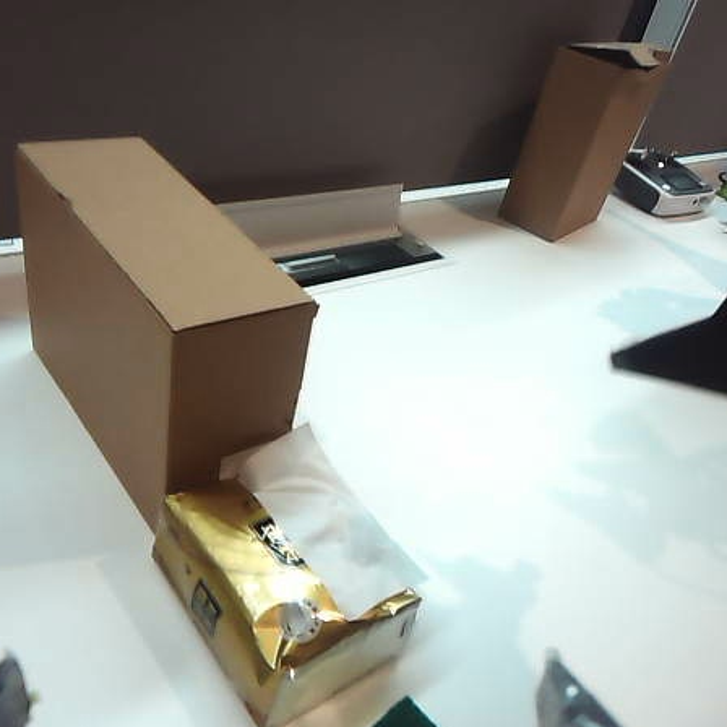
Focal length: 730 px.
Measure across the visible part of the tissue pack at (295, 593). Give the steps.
Real span ≈ 13.7 cm
Edge pixels: (226, 481), (351, 682)
Apparent span = sqrt((351 - 226)^2 + (682 - 481)^2) = 237 px
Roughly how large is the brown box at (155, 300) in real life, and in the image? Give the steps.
Real span ≈ 25.3 cm
Edge pixels: (51, 143), (252, 444)
Apparent span = sqrt((252 - 51)^2 + (444 - 143)^2) = 362 px
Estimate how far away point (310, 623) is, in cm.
38.2
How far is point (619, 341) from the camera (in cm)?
84.8
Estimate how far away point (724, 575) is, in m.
0.575
